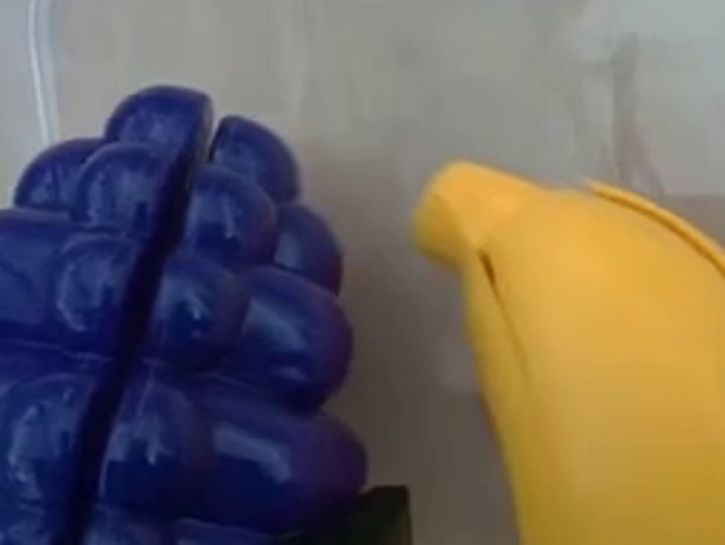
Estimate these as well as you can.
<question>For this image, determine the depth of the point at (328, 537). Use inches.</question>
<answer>~3.5 inches</answer>
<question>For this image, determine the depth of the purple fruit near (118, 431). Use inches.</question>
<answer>~3.4 inches</answer>
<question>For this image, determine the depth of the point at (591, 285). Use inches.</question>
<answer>~3.4 inches</answer>
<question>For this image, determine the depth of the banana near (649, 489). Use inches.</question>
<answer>~3.2 inches</answer>
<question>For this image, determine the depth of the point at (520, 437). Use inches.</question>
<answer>~3.5 inches</answer>
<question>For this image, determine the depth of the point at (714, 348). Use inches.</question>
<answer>~3.3 inches</answer>
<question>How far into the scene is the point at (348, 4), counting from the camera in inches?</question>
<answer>~5.1 inches</answer>
